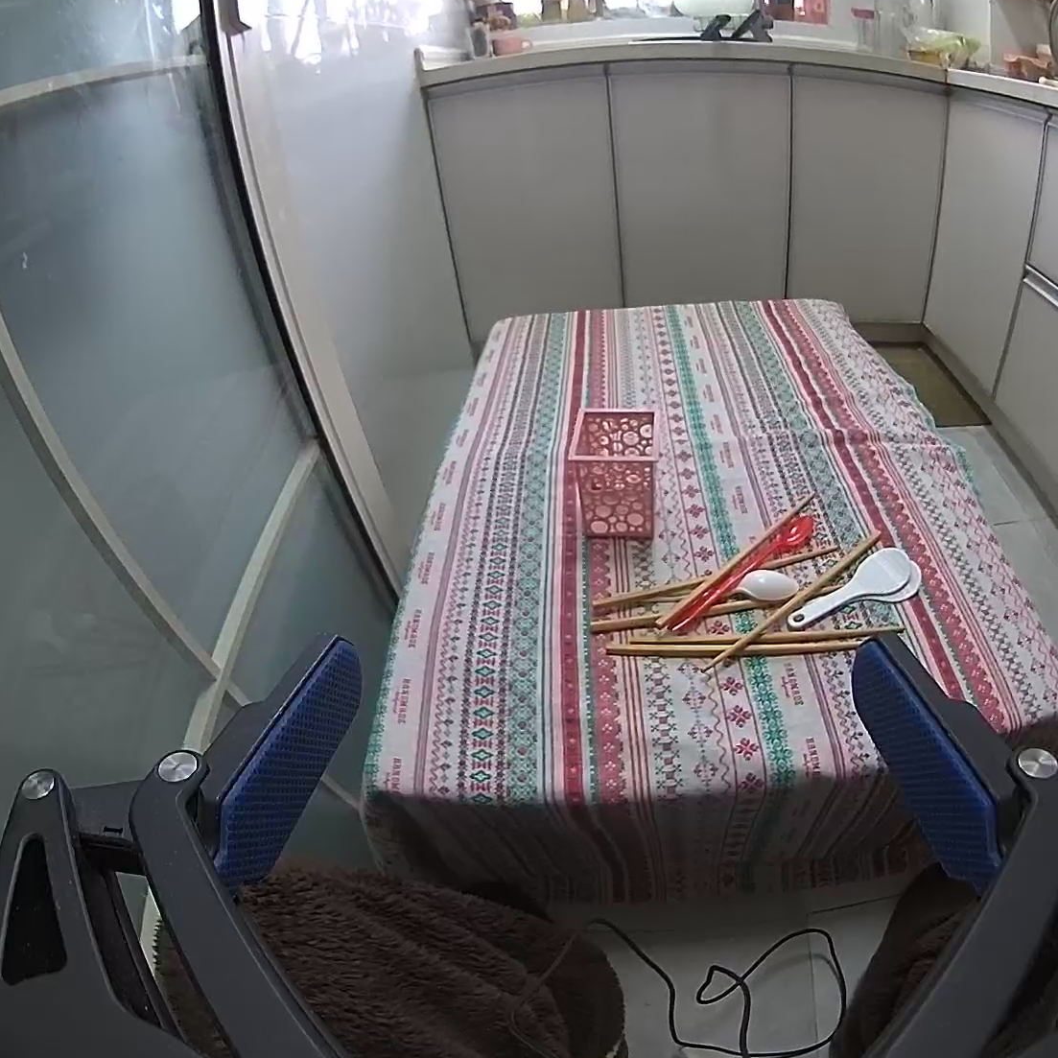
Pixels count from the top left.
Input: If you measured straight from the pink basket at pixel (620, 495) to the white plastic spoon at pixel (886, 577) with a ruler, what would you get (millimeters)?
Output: About 260 mm.
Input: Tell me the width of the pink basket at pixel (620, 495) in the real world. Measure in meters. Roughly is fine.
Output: Around 0.07 m, I'd say.
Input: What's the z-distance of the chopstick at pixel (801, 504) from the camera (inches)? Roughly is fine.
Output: Depth: 23 in.
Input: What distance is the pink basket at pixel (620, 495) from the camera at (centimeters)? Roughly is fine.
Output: The depth is 53 cm.
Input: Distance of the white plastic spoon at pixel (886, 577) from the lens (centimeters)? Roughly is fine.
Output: Looks like 50 cm.
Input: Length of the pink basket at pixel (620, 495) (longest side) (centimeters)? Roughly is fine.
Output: Maybe 12 cm.
